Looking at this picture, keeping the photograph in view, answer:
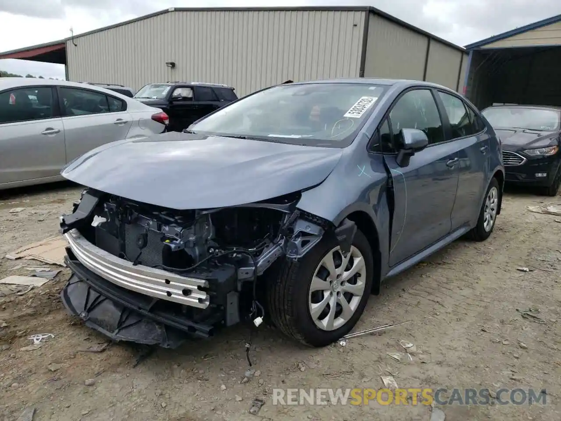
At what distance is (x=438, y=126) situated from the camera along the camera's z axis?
3.74 metres

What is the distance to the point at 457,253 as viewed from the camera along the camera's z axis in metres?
4.57

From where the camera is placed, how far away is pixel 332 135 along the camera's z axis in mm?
2945

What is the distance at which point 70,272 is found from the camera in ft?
11.9

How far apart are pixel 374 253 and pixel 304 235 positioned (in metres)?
0.75

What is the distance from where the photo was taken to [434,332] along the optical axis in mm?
2990

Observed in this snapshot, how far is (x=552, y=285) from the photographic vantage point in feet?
12.6

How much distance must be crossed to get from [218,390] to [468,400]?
4.25ft

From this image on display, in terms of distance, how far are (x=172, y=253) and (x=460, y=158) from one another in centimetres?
268

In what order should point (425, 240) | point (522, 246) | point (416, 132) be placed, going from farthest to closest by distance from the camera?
point (522, 246), point (425, 240), point (416, 132)

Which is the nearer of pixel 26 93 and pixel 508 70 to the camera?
pixel 26 93

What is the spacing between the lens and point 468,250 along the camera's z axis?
15.3 feet

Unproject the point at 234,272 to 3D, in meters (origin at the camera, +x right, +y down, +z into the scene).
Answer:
(-0.23, 0.31, 2.24)

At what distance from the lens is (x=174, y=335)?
2377 mm

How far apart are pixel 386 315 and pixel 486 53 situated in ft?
54.4

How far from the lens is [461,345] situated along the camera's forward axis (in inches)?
112

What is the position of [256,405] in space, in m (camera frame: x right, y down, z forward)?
(-0.12, 0.96, 2.23)

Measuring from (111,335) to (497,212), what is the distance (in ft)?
14.3

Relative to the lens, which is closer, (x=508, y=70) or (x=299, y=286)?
(x=299, y=286)

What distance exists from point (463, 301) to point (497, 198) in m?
2.07

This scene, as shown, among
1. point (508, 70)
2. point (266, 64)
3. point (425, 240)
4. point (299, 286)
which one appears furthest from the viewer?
point (508, 70)

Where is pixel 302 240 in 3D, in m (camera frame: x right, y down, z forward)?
(0.11, 0.16, 2.37)
